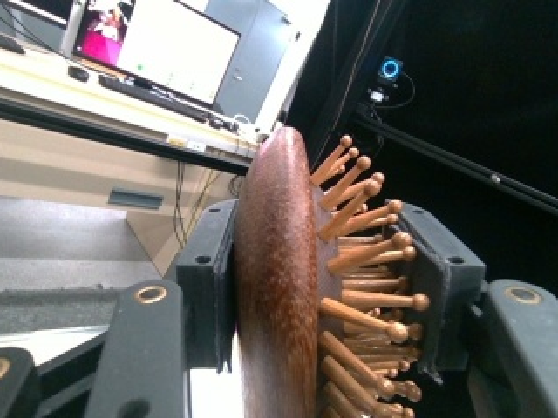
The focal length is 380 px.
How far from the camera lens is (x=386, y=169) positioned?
1434mm

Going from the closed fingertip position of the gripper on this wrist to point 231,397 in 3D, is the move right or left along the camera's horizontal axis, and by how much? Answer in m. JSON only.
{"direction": "left", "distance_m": 0.068}

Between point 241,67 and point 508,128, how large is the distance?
393.9cm

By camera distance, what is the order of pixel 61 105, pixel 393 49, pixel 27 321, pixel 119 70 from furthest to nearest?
1. pixel 119 70
2. pixel 393 49
3. pixel 27 321
4. pixel 61 105

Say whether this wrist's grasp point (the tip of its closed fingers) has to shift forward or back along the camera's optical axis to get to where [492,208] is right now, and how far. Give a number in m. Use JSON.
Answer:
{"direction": "forward", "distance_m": 1.024}

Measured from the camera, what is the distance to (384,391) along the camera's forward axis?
0.076m

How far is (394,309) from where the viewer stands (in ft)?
0.300

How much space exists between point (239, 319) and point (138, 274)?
1760 millimetres

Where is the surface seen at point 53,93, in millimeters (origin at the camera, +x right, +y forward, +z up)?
(-671, 1109, 344)

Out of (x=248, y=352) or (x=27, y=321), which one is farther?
(x=27, y=321)

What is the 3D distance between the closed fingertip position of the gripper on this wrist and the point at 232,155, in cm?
153.6

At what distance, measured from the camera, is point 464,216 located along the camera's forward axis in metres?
1.206

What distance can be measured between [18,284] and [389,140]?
4.707 feet

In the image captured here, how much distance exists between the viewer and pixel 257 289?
0.076 metres

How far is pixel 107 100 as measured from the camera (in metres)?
1.246

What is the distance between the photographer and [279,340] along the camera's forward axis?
0.070 m

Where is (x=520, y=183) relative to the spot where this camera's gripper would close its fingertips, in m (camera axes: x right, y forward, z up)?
(0.658, 0.932, 0.077)

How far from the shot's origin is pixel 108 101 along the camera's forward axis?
4.083ft

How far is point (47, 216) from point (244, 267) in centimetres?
204.1

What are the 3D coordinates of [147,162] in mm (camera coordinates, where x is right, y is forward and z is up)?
(-503, 1440, 176)

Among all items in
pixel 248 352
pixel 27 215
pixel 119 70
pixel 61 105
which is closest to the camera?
pixel 248 352

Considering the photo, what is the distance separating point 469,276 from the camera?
78 millimetres

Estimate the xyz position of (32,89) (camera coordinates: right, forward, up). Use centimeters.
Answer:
(-70.7, 106.9, 34.2)

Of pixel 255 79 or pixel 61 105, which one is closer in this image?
pixel 61 105

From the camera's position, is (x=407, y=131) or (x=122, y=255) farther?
(x=122, y=255)

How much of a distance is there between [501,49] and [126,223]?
73.51 inches

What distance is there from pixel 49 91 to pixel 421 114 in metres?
1.208
